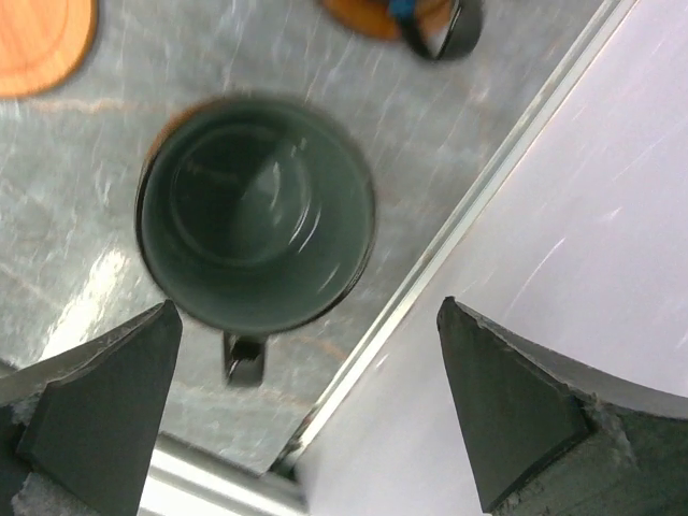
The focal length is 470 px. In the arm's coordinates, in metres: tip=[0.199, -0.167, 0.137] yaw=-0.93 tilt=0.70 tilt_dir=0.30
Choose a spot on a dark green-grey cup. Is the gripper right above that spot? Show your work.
Dark green-grey cup: pixel (257, 204)
Going straight down, the gripper lands at: (254, 241)
Error right in the image ~ 0.003 m
Error up in the image ~ 0.020 m
Image right, in the arm's axes = (cos(yaw), sin(yaw)) = (cos(-0.93), sin(-0.93)) = (0.598, -0.802)
Image up, in the arm's axes = (-sin(yaw), cos(yaw)) = (0.802, 0.598)
Move = error right * image right + error up * image up = 0.003 * (0.598, -0.802) + 0.020 * (0.802, 0.598) = (0.018, 0.010) m
Goal = tip + move = (0.199, -0.167) + (0.018, 0.010) = (0.217, -0.157) m
Distance to move = sqrt(0.018**2 + 0.010**2) = 0.021 m
Lined up (within 0.02 m)? 0.021 >= 0.02, so no
